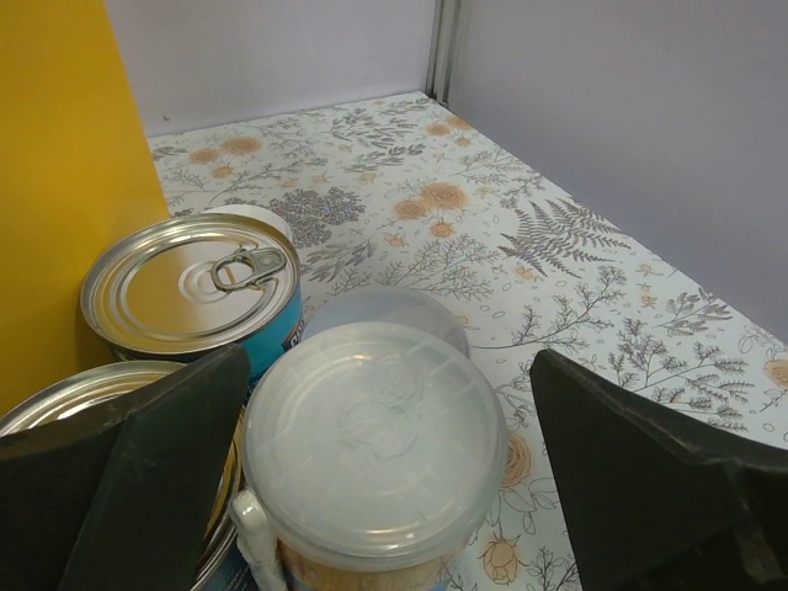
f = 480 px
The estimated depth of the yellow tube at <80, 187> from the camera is 18.6 centimeters.
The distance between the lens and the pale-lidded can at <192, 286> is 20.0 centimeters.
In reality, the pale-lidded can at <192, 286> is 8.7 centimeters wide.
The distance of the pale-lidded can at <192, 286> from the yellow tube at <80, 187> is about 5.6 centimeters.
